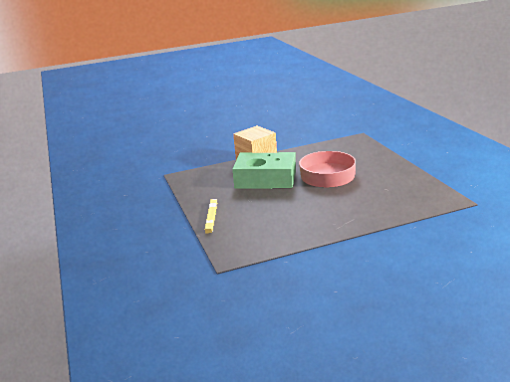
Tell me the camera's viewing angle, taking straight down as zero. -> 64°
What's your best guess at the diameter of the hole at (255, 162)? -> 3.2 cm
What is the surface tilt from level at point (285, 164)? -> 2°
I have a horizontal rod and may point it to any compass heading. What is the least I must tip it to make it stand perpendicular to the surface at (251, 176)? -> 0°
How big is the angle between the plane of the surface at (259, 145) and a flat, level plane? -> 90°
